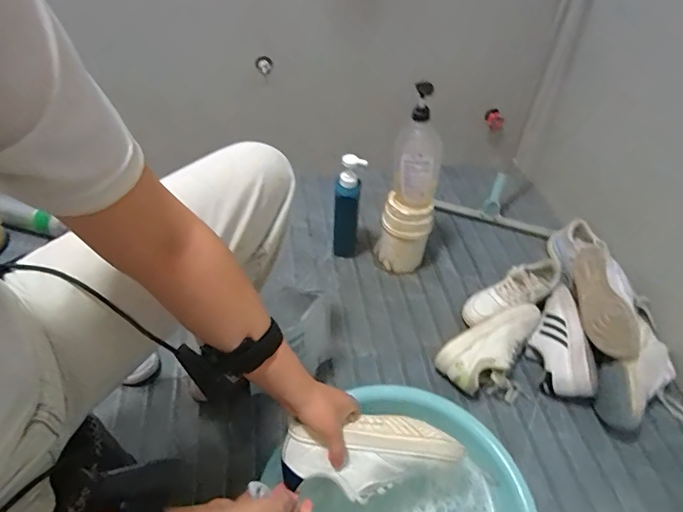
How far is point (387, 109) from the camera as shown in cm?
122.4

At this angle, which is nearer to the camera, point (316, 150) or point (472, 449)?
point (472, 449)

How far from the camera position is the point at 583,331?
853 mm

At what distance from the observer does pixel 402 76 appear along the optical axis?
115.8 cm

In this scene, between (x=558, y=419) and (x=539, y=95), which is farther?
(x=539, y=95)

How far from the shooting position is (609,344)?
81.3 centimetres

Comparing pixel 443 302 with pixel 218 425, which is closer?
pixel 218 425

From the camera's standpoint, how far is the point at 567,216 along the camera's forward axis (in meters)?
1.200

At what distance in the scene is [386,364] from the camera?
2.914ft

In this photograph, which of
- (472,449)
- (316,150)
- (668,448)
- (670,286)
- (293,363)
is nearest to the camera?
(293,363)

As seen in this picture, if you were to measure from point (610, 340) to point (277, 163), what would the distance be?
2.253 ft

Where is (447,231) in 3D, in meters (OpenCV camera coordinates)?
(0.277, -0.063, 1.141)

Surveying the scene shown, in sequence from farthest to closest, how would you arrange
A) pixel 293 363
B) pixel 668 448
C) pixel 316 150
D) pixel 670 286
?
pixel 316 150 → pixel 670 286 → pixel 668 448 → pixel 293 363

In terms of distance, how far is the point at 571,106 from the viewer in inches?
41.75

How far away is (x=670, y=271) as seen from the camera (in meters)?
1.013

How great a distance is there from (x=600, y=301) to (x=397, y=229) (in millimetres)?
430

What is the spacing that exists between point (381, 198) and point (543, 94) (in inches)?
19.51

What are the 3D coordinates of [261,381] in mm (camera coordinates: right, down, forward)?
(-86, 136, 476)

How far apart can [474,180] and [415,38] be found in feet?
1.342

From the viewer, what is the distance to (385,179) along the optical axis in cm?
127.9

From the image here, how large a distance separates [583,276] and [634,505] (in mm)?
426

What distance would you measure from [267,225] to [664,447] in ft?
2.619

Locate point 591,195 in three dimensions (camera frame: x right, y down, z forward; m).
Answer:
(0.641, -0.156, 1.116)
